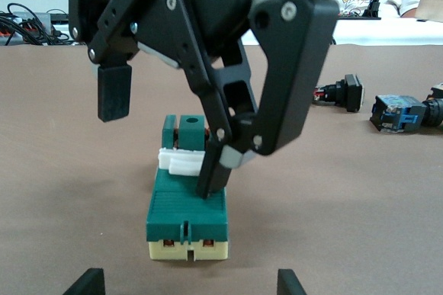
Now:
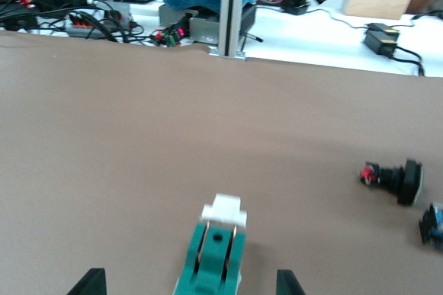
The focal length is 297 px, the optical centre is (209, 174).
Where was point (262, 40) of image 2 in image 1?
hidden
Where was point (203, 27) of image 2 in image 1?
hidden
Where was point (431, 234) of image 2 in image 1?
[383, 117]
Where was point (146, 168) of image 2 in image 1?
[97, 118]
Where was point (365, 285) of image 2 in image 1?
[343, 161]
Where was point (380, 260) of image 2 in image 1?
[348, 144]
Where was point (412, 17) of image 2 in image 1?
hidden
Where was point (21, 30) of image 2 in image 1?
out of view
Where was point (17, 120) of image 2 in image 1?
out of view
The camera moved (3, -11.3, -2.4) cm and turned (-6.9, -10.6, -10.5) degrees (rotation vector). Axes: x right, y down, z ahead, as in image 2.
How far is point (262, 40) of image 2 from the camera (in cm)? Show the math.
Match in image 1: hidden, so can't triangulate
Depth by eye ≈ 80.1 cm
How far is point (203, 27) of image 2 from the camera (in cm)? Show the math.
Match in image 1: hidden, so can't triangulate
Depth by eye ≈ 72.9 cm
